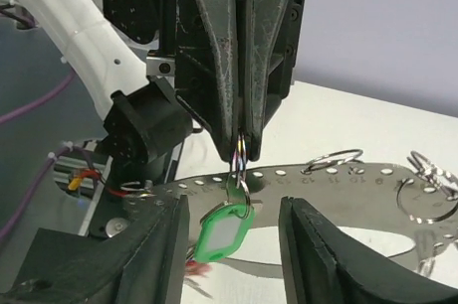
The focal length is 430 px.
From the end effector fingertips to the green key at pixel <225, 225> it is 2.3 centimetres.
